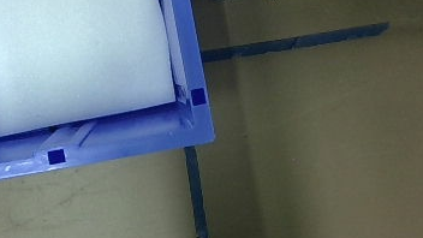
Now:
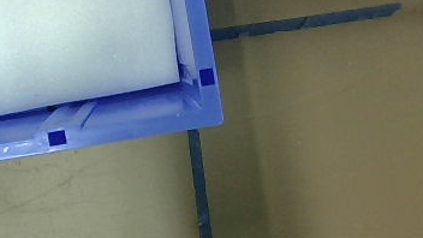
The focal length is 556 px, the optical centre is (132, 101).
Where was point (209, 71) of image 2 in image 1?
[200, 91]
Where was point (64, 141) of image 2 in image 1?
[63, 159]
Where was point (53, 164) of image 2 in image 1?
[54, 182]
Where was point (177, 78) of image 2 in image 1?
[173, 98]
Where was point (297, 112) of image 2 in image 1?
[291, 129]
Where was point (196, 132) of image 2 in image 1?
[193, 150]
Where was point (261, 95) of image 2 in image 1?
[255, 113]
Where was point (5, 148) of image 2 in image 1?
[7, 167]
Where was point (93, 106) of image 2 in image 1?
[92, 126]
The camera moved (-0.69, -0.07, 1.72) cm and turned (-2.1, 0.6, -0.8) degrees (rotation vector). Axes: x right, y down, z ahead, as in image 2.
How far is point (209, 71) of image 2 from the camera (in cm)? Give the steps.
In image 1: (200, 91)
Lens distortion: small
With the camera's turn undone = (200, 91) rotated by (2.1, -0.6, 0.8) degrees = (194, 72)
Shift in x = 194 - 209 = -15 px
Pixels from centre = 194 - 132 = 62 px
Depth = (focal length * move right - pixels from centre * move ahead) / shift = (556 * (-0.69) - 62 * 1.72) / (-15) = (-383.64 - 106.64) / (-15) = -490.28 / (-15) = 32.7 cm
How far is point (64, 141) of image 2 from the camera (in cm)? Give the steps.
In image 1: (63, 159)
Lens distortion: small
With the camera's turn undone = (63, 159) rotated by (2.1, -0.6, 0.8) degrees = (57, 138)
Shift in x = 57 - 64 = -7 px, too small to triangulate
Depth: about 32.3 cm
